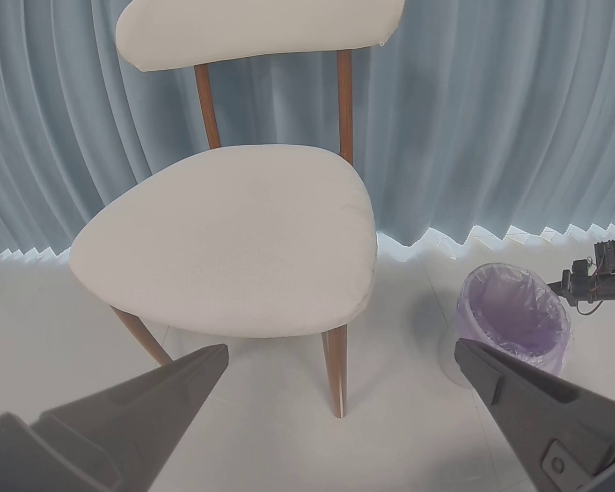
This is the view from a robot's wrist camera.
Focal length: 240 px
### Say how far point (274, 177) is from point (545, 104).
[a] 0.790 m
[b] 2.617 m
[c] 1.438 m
a

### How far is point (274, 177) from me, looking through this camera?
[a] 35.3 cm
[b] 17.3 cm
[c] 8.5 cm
a

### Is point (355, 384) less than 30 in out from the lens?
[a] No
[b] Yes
b

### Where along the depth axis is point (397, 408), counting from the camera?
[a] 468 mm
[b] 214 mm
a

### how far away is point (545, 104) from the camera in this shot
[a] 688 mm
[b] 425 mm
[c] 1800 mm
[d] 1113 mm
b

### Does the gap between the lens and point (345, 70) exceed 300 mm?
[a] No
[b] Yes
b

